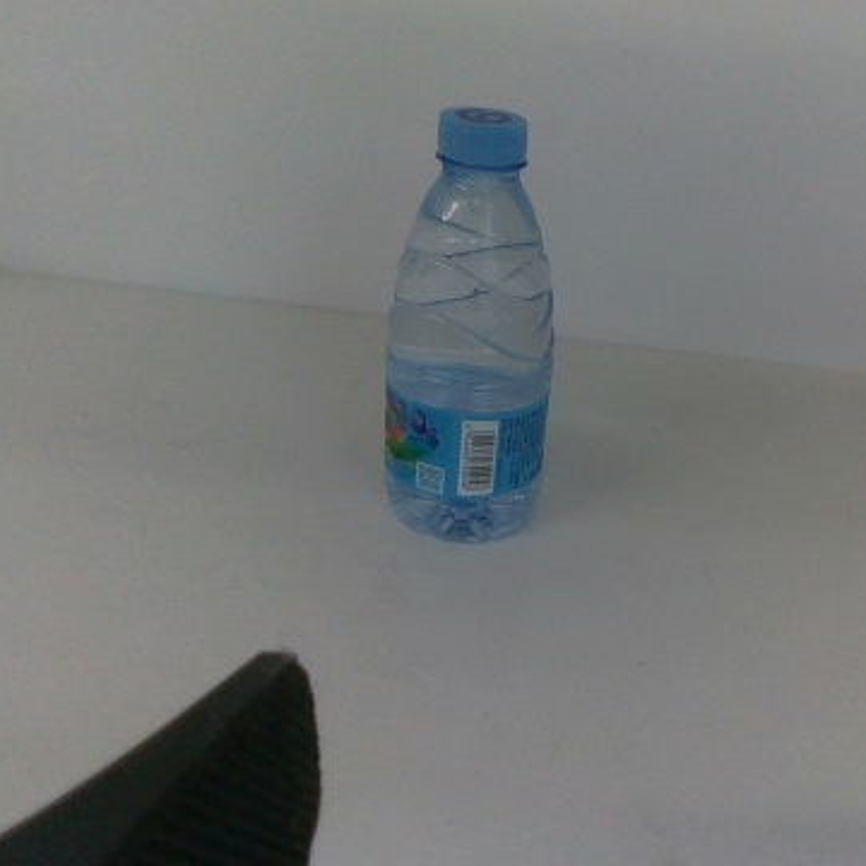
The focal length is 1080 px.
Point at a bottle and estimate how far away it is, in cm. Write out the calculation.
Position in the image: (470, 321)
Edges: (464, 540), (476, 110)
Size in the image = sqrt((476 - 464)^2 + (540 - 110)^2) = 430 px
Physical size ≈ 17.1 cm
Depth = focal length * physical size / size in the image = 1080 * 17.1 / 430 = 42.9 cm
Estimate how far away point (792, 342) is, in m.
0.656
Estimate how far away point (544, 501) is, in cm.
49.2
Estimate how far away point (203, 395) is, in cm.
54.4
